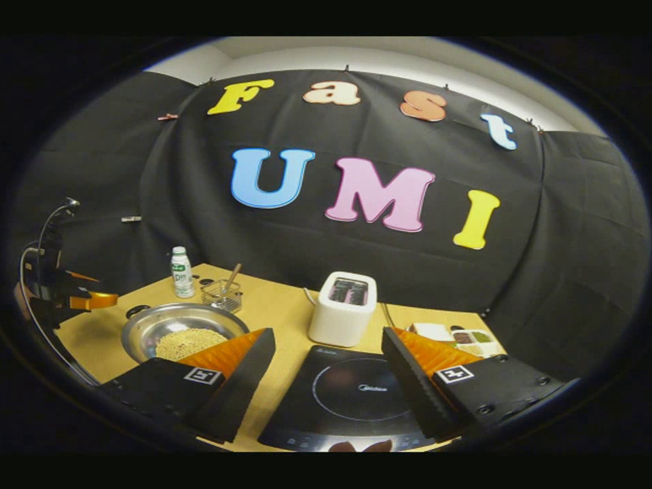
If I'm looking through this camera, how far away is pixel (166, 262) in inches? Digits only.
30.7
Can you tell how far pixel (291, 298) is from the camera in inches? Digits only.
26.5
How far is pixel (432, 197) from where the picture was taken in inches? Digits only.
27.0
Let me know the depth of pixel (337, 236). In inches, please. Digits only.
31.1
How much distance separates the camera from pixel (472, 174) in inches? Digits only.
24.5
